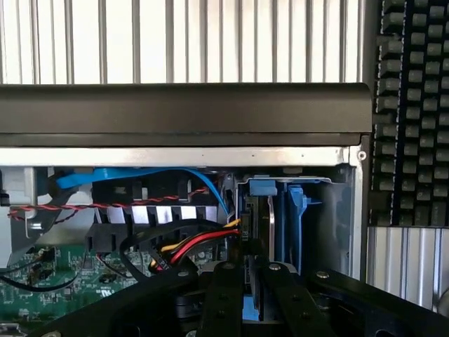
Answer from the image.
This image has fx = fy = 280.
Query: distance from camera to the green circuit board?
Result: 31.9 centimeters
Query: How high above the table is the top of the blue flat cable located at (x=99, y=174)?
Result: 16.8 centimeters
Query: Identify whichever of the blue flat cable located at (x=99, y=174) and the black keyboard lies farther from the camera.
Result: the black keyboard
